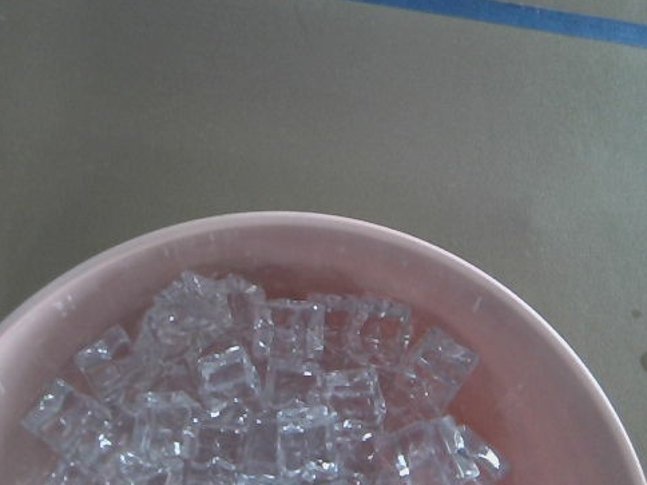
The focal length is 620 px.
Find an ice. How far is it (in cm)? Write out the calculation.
Location: (306, 456)
Opposite edges: (278, 443), (334, 443)
Size in pixels = 334 − 278 = 56 px
Physical size ≈ 1.9 cm
Distance from the camera = focal length × physical size / size in pixels = 620 × 1.9 / 56 = 21.0 cm
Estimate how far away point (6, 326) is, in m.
0.158
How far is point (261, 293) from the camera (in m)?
0.211
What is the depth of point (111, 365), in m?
0.213
